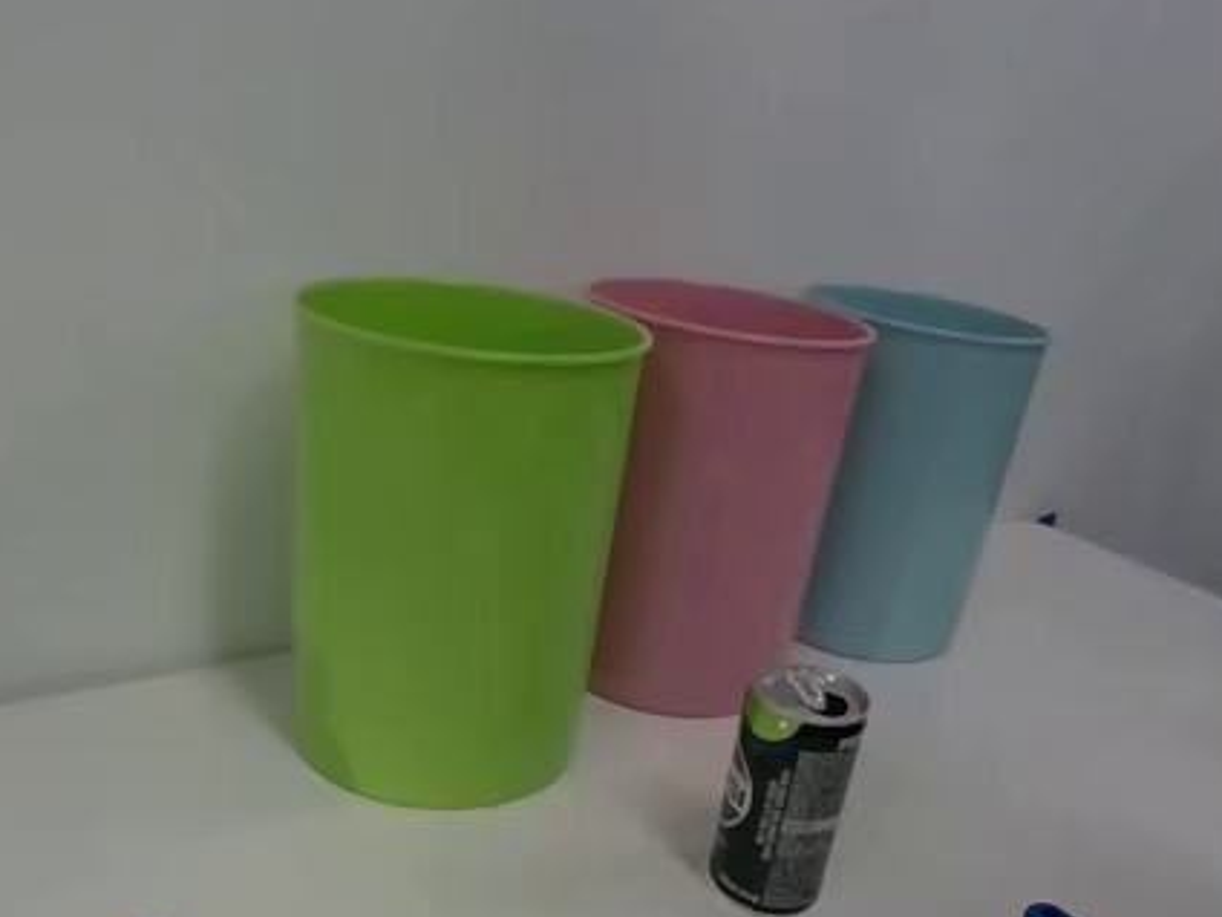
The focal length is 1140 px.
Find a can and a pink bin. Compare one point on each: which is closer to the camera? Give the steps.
Can: pixel (799, 742), depth ~ 44.4 cm
Pink bin: pixel (736, 439), depth ~ 56.1 cm
Comparison: 44.4 < 56.1
Answer: can
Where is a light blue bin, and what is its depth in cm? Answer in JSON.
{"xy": [938, 413], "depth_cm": 66.3}
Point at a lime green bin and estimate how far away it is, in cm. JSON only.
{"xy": [456, 497], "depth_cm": 45.4}
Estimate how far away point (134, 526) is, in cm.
55.9
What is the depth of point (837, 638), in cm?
72.6
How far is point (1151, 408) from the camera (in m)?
1.097
